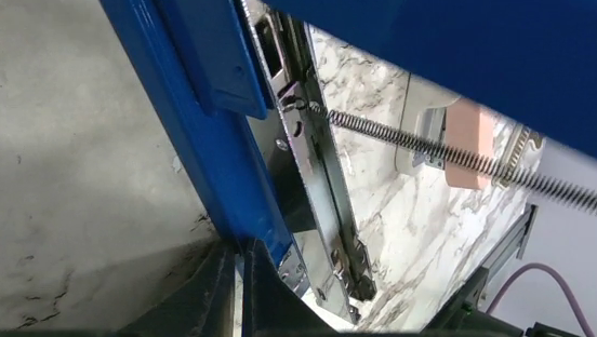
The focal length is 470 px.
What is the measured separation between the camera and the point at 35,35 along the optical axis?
0.276 feet

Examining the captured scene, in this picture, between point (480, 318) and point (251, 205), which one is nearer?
point (251, 205)

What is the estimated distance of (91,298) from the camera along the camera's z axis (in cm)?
11.1

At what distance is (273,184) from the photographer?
0.460 feet

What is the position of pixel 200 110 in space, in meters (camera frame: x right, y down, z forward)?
(-0.024, -0.014, 0.115)

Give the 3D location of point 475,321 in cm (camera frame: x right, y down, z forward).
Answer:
(17.5, 15.2, 47.2)

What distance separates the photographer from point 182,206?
0.13m

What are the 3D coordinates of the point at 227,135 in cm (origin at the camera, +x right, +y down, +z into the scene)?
(-1.9, -0.9, 12.5)

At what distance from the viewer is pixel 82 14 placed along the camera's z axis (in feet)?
0.30

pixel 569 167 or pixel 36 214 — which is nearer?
pixel 36 214

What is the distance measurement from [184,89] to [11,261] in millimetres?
53

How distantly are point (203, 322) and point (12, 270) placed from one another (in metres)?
0.05

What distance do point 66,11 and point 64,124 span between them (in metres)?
0.02

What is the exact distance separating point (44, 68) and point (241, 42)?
0.126 feet

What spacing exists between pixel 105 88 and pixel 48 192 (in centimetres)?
2.5

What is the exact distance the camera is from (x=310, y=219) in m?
0.15

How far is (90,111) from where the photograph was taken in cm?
9.8

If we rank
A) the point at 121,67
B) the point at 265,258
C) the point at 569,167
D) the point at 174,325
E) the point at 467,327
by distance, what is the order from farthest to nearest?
1. the point at 569,167
2. the point at 467,327
3. the point at 265,258
4. the point at 121,67
5. the point at 174,325

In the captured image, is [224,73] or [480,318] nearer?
[224,73]

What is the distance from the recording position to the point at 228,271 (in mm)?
118

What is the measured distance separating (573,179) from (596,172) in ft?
0.09

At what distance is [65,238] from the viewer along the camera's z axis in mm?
101

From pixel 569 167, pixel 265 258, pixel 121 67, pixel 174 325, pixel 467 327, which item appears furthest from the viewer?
pixel 569 167
